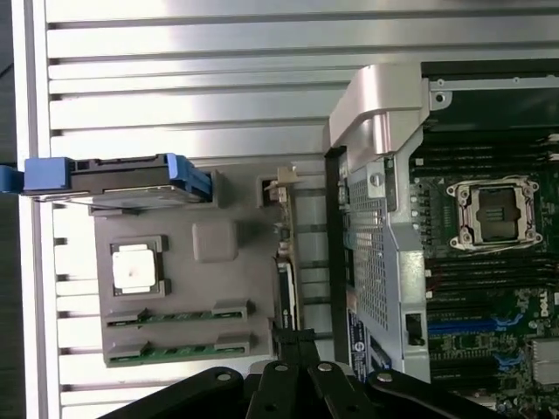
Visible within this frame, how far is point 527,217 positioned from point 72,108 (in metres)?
0.510

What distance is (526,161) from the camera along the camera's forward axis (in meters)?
0.368

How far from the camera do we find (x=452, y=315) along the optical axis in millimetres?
364

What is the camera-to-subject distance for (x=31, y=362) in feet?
1.210

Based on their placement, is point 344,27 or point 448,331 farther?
point 344,27

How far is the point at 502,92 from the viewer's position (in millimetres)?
230

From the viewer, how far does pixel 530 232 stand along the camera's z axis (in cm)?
36.3

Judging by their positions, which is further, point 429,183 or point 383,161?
point 429,183

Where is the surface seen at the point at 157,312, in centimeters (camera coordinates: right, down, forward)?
(-12.9, 10.5, 36.6)

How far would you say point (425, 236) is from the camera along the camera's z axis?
365 millimetres

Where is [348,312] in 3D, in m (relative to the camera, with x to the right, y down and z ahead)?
(0.073, 0.104, 0.363)

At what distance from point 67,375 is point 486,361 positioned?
452 millimetres

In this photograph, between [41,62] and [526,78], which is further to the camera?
[41,62]

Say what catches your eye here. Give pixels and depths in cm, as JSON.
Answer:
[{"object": "ram", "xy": [179, 314], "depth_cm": 36.0}]

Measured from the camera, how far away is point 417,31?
38.9 cm

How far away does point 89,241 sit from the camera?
14.71 inches

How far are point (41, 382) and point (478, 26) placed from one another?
63.1 centimetres

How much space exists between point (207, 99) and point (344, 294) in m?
0.260
